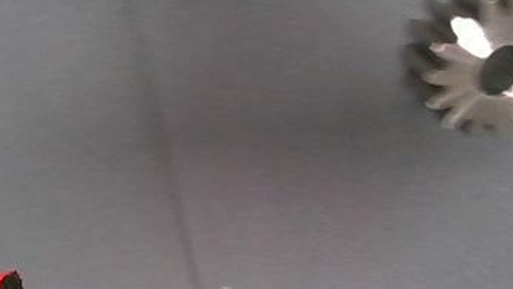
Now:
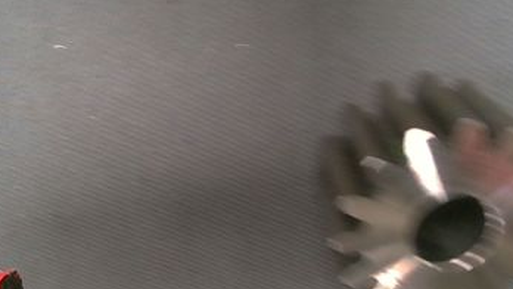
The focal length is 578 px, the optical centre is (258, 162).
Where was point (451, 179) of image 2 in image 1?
[507, 34]
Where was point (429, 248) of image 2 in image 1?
[489, 84]
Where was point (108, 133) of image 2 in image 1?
[270, 9]
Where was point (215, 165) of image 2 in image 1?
[338, 37]
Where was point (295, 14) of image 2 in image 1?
out of view
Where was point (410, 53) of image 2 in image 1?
out of view
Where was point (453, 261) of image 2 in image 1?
[503, 94]
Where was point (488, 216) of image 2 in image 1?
out of view
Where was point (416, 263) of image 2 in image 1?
[481, 93]
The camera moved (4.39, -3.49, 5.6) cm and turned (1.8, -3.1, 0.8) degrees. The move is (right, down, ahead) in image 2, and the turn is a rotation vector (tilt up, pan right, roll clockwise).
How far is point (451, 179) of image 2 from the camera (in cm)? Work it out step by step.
In image 1: (507, 34)
Lens distortion: small
With the camera's turn undone = (507, 34) rotated by (-1.8, 3.1, -0.8) degrees = (541, 46)
Shift in y = 46 - 179 = -133 px
Pixels from centre = 46 - 162 = -116 px
Depth = (focal length * move down - pixels from centre * move ahead) / shift = (578 * (-3.49) - (-116) * 5.6) / (-133) = (-2017.22 - (-649.6)) / (-133) = -1367.62 / (-133) = 10.3 cm
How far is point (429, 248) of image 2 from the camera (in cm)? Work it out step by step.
In image 1: (489, 84)
Lens distortion: small
With the camera's turn undone = (489, 84) rotated by (-1.8, 3.1, -0.8) degrees = (524, 97)
Shift in y = 97 - 248 = -151 px
Pixels from centre = 97 - 162 = -65 px
Depth = (focal length * move down - pixels from centre * move ahead) / shift = (578 * (-3.49) - (-65) * 5.6) / (-151) = (-2017.22 - (-364)) / (-151) = -1653.22 / (-151) = 10.9 cm
